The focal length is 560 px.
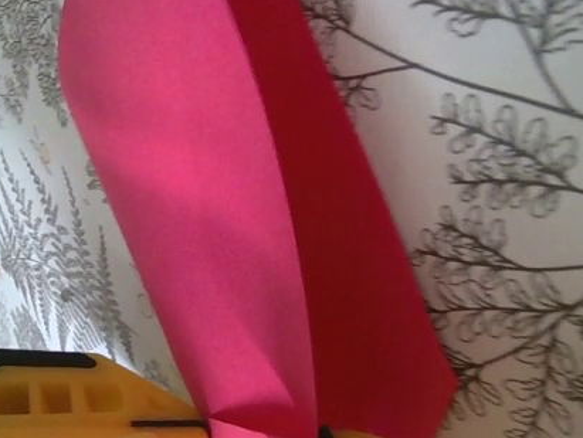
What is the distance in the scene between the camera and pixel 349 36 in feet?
0.276

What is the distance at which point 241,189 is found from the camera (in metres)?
0.099

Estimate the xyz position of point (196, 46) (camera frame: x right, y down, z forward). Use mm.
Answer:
(-17, -31, 98)

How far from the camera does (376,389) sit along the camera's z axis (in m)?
0.093

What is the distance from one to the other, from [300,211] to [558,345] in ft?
0.133

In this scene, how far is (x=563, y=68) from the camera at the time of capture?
2.54 inches

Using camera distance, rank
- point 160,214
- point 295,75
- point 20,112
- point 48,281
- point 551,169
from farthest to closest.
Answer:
point 48,281 > point 20,112 > point 160,214 > point 295,75 > point 551,169

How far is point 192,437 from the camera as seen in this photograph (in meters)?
0.144

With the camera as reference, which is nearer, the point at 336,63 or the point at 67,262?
the point at 336,63

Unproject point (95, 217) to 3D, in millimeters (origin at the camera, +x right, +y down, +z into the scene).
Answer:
(-63, -1, 174)

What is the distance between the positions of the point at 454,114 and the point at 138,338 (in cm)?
13.3

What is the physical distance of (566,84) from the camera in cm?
6.5

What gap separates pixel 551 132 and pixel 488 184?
10 mm

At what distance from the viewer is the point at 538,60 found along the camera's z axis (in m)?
0.066

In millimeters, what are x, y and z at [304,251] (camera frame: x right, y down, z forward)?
(2, 5, 91)

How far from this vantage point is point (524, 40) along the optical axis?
0.219ft

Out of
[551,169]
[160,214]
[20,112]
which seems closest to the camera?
[551,169]

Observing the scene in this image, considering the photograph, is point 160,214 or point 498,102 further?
point 160,214

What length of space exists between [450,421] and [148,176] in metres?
0.083

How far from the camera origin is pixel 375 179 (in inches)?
3.45

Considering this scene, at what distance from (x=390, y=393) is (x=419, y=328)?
0.013m

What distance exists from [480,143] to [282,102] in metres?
0.031

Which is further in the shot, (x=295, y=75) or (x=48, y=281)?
(x=48, y=281)
